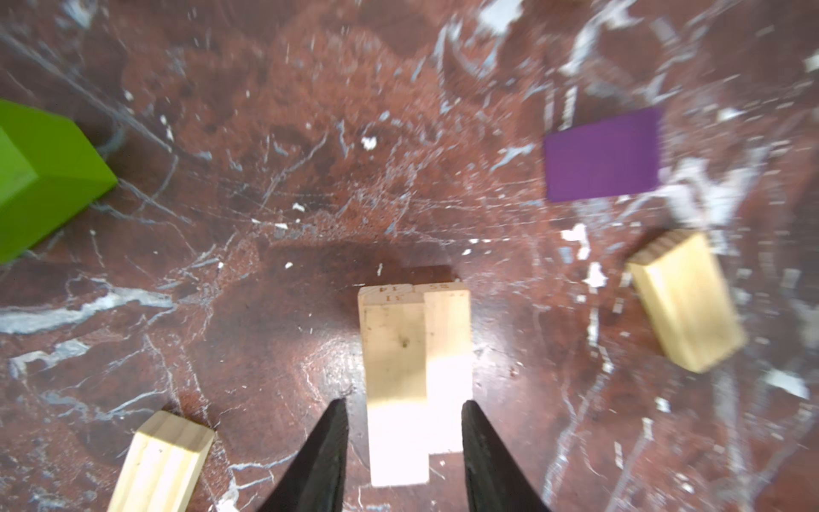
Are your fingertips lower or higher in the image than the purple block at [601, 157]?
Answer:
Lower
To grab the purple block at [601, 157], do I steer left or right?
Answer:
Right
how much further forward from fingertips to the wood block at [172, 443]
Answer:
0.8in
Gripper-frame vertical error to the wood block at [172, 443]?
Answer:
Down: 1.7in
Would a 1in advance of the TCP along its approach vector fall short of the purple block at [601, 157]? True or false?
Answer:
True
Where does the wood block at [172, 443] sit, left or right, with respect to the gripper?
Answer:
Left
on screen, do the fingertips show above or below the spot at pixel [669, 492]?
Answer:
Above
